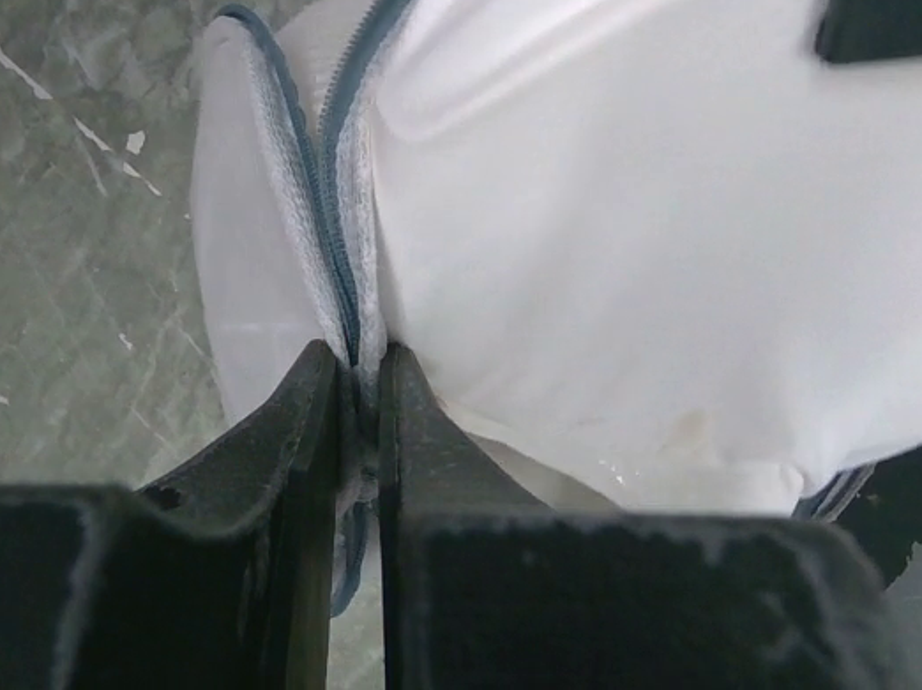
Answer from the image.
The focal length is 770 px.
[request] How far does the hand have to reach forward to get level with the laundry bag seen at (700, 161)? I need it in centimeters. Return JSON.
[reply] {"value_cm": 0.8}
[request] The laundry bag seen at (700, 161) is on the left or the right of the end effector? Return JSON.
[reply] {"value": "right"}
